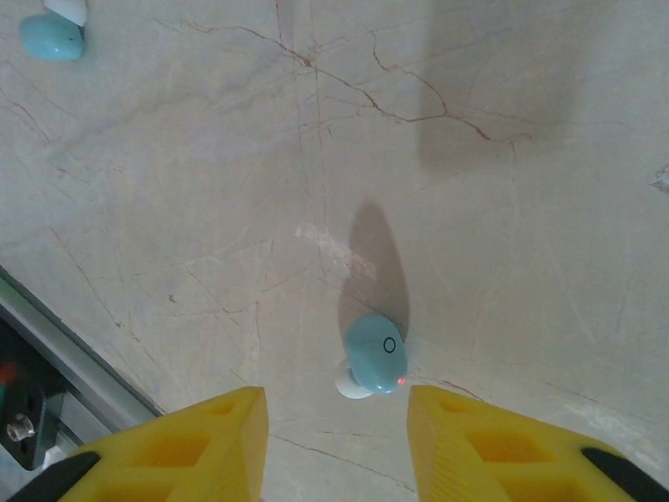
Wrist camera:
Q1. How far is the earbud near (375, 355) from me, looking through this camera in centimeters? Round it. Answer in a sentence.
A1. Relative to the camera, the earbud near (375, 355) sits at a depth of 11 centimeters.

Q2. How far is point (549, 21) from me, looking through this camera in centimeters? Round it. Answer in a sentence.
A2. Relative to the camera, point (549, 21) sits at a depth of 9 centimeters.

Q3. How far is point (163, 160) from me, looking through this camera in centimeters? Round it. Answer in a sentence.
A3. Relative to the camera, point (163, 160) sits at a depth of 14 centimeters.

Q4. How far is point (656, 255) from me, looking through this camera in centimeters? Round it. Answer in a sentence.
A4. Relative to the camera, point (656, 255) sits at a depth of 9 centimeters.

Q5. How far is point (239, 323) from me, looking through this camera in centimeters? Round it. Answer in a sentence.
A5. Relative to the camera, point (239, 323) sits at a depth of 14 centimeters.

Q6. How far is point (517, 153) from me, looking through this camera in centimeters? Round it. Answer in a sentence.
A6. Relative to the camera, point (517, 153) sits at a depth of 9 centimeters.

Q7. When you look at this photo, can you tell me which of the two, point (130, 247) or point (352, 53), is positioned farther away from the camera that took it? Answer in a sentence.
A7. Checking point (130, 247) against point (352, 53), the farther from the camera turns out to be point (130, 247).

Q8. Next, the distance between the earbud near (375, 355) and point (517, 153). Use centimeters. Round it. Answer in a sentence.
A8. A straight line from the earbud near (375, 355) to point (517, 153) would be 6 centimeters long.

